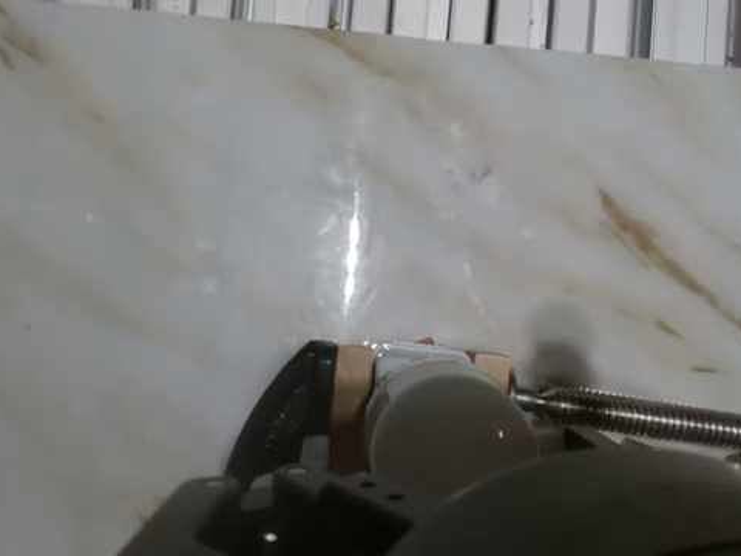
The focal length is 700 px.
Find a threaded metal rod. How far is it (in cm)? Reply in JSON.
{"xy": [618, 414], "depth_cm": 29.2}
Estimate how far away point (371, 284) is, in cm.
31.2
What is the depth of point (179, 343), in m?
0.31
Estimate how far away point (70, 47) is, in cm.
31.7
